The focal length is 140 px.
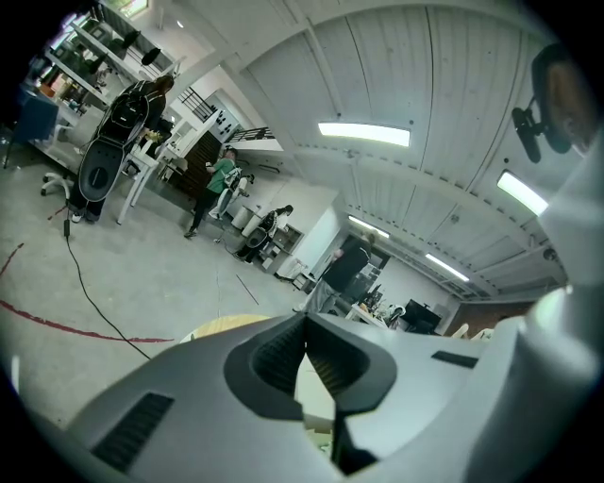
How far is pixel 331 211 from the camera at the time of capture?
3.87 m

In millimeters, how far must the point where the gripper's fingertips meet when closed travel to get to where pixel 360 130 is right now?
1933

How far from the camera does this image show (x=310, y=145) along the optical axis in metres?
2.76

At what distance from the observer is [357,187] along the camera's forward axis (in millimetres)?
3088

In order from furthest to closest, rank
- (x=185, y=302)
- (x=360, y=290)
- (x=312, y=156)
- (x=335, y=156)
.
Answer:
(x=360, y=290) → (x=312, y=156) → (x=335, y=156) → (x=185, y=302)

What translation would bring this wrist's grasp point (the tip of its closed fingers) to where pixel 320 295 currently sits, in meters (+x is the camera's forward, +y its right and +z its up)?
(1.474, 0.206, -0.564)

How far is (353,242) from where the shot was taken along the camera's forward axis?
160.1cm

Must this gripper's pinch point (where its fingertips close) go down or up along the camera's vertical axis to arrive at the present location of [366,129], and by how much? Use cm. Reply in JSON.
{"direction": "up", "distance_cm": 132.0}

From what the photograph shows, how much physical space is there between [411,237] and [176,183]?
635.9cm

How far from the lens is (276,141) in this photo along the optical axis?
3570mm

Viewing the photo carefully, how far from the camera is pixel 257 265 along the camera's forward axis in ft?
11.02

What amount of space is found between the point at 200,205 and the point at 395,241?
195.29 inches

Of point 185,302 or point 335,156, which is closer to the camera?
point 185,302

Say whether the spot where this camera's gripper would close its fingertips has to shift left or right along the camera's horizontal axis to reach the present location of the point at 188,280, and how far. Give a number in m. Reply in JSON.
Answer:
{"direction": "left", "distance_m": 1.223}

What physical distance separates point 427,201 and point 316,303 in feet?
8.27

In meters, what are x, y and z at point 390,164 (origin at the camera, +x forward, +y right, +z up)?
(1.871, 1.396, 1.239)

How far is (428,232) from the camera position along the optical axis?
2590mm

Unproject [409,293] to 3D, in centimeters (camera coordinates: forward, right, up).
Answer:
(366.1, 332.3, -159.2)

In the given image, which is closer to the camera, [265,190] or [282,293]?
[282,293]

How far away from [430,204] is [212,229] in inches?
169.85

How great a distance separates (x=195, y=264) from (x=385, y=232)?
3.81 meters

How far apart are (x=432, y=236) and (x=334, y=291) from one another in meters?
2.88

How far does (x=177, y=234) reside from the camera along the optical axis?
1863 millimetres

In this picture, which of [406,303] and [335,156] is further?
[406,303]

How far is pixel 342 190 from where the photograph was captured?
365.0 cm

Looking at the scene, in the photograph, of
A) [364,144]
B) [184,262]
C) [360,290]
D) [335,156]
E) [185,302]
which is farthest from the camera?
[360,290]

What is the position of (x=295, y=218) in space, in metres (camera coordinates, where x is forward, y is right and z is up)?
(3.898, -0.170, 0.676)
